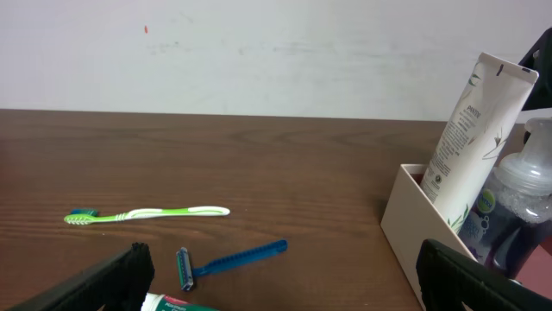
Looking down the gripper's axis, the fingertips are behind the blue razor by 6.1 inches.
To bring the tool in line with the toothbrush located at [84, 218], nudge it left.
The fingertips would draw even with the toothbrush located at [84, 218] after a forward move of 7.4 inches.
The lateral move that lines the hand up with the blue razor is 0.8 inches left.
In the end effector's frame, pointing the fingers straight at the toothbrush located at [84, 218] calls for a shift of 8.9 inches left and 5.4 inches down.
